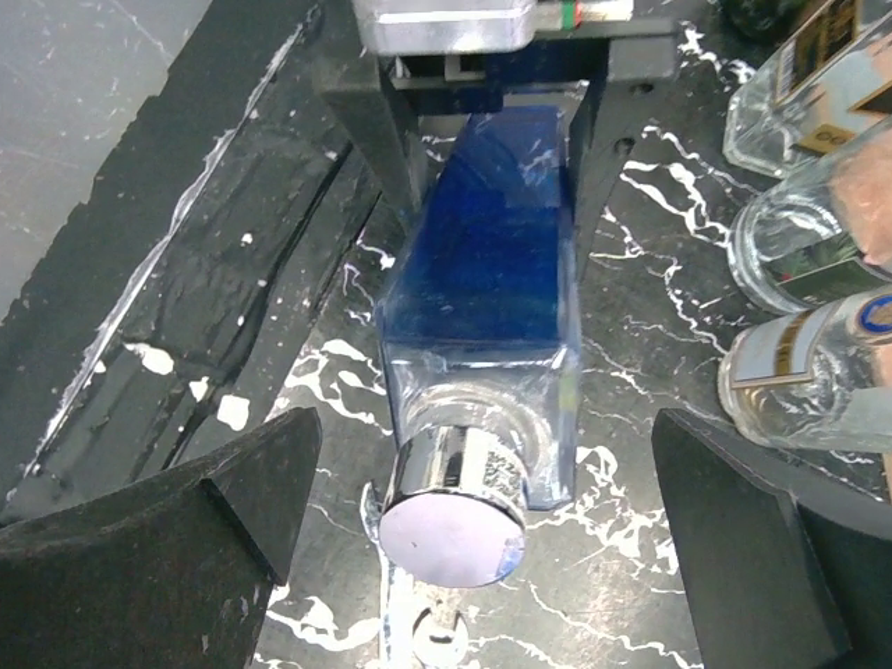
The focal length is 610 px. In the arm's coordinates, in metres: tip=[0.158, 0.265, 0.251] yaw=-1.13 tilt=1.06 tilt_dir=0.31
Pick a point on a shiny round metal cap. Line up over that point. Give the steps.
Shiny round metal cap: pixel (453, 519)
Where the gripper would land: (481, 418)
Offset right in the picture ~ -0.009 m
Offset up in the picture ~ -0.023 m
Picture right, in the arm's axes = (cos(yaw), sin(yaw)) = (cos(-1.13), sin(-1.13)) = (0.427, -0.904)
Picture up, in the arm's axes = (-sin(yaw), cos(yaw)) = (0.904, 0.427)
Move = offset right * picture right + offset up * picture up = -0.009 * (0.427, -0.904) + (-0.023) * (0.904, 0.427) = (-0.025, -0.002) m
Goal = tip + move = (0.158, 0.265) + (-0.025, -0.002) = (0.133, 0.263) m
Distance to move = sqrt((-0.025)**2 + (-0.002)**2) = 0.025 m
Already lined up (within 0.02 m)? 0.025 >= 0.02, so no
